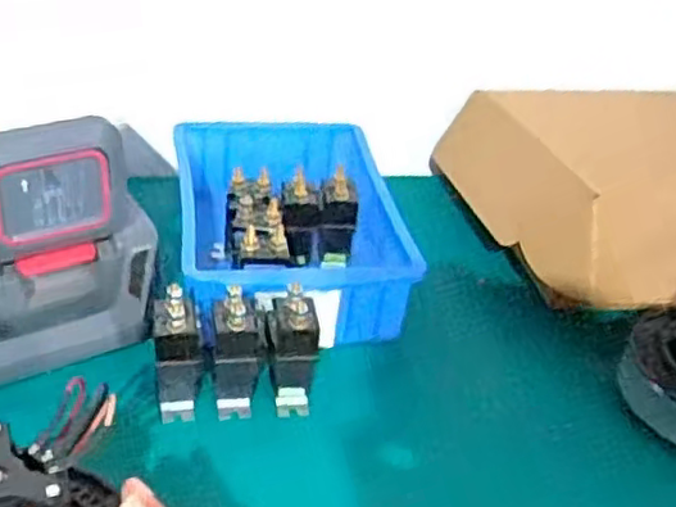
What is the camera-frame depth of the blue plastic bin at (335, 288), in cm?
68.2
